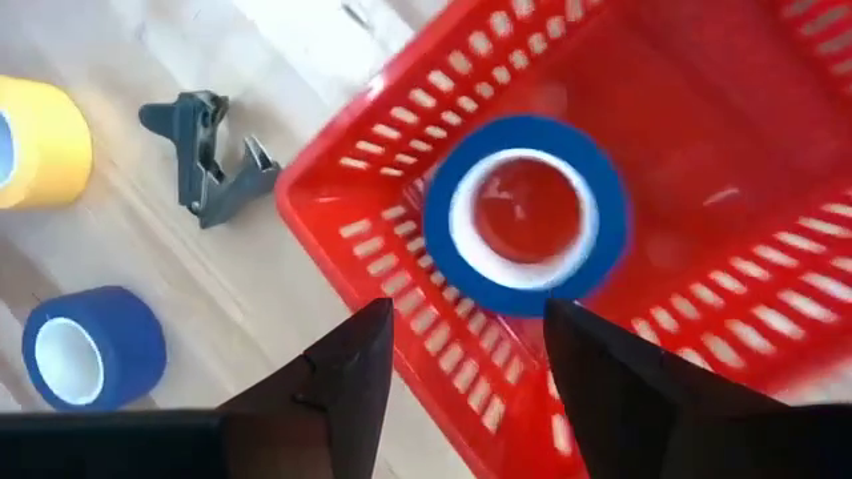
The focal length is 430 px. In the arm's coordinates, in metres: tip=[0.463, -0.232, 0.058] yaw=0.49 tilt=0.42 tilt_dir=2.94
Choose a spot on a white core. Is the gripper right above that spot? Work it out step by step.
White core: at (525, 218)
Going straight down, the gripper lands at: (489, 296)
Gap right in the picture ~ 0.006 m
Gap up in the picture ~ 0.023 m
Picture right, in the arm's axes = (cos(yaw), sin(yaw)) = (cos(0.49), sin(0.49)) = (0.882, 0.471)
Picture up, in the arm's axes = (-sin(yaw), cos(yaw)) = (-0.471, 0.882)
Move = gap right * picture right + gap up * picture up = 0.006 * (0.882, 0.471) + 0.023 * (-0.471, 0.882) = (-0.006, 0.023) m
New position = tip + move = (0.463, -0.232) + (-0.006, 0.023) = (0.457, -0.209) m
Distance to move = sqrt((-0.006)**2 + 0.023**2) = 0.024 m
Lined up (within 0.02 m)? 0.024 >= 0.02, so no
